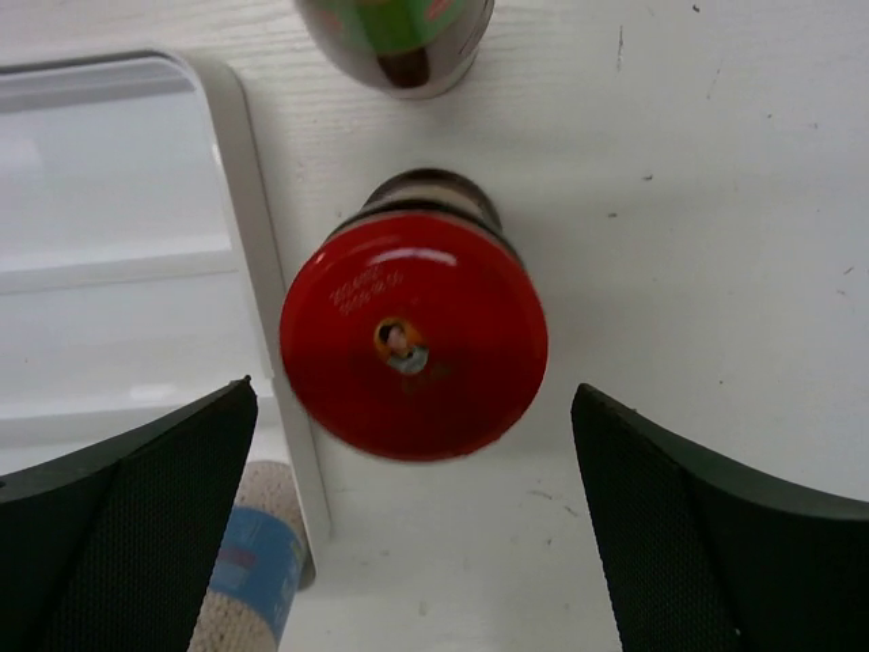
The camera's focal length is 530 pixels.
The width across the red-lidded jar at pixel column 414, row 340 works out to 0.063 m.
